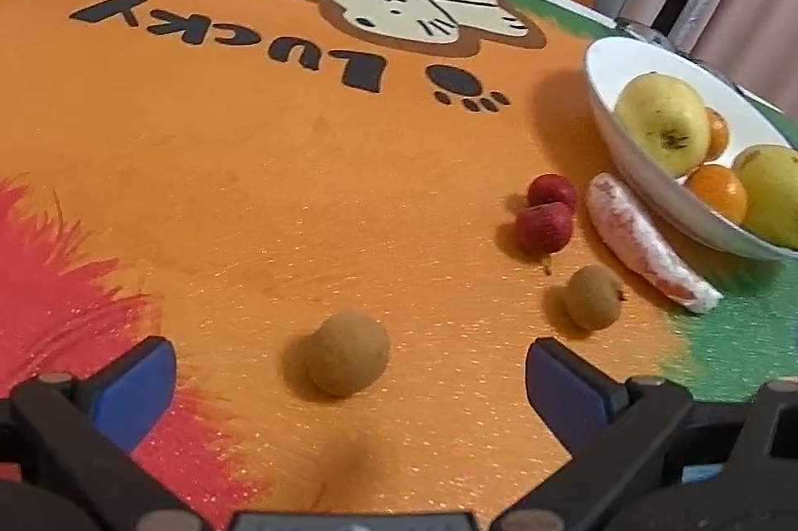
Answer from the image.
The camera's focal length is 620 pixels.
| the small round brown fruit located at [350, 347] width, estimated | 2.9cm |
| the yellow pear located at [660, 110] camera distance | 30.1cm |
